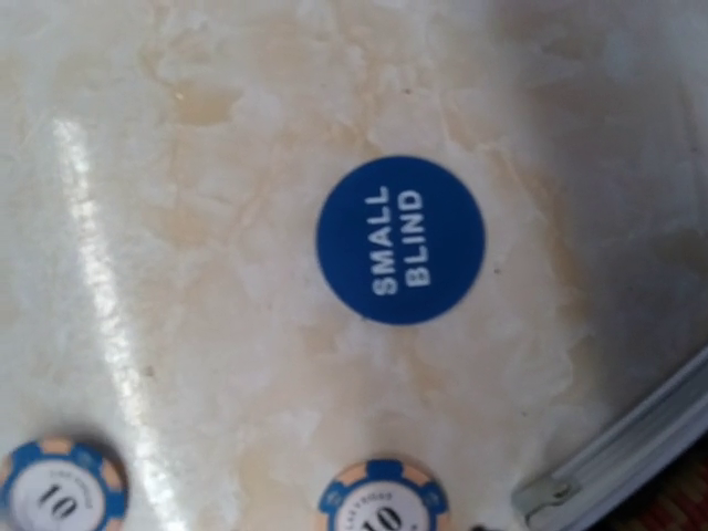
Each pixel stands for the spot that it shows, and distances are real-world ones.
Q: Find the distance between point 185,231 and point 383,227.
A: 5.7 centimeters
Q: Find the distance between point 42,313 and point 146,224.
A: 4.3 centimeters
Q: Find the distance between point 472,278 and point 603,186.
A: 5.2 centimeters
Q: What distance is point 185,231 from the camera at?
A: 16.1 centimeters
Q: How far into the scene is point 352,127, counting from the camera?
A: 16.4 centimeters
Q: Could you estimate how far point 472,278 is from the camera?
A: 16.2 centimeters
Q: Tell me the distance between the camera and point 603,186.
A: 16.7 centimeters
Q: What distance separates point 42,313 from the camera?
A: 15.8 centimeters
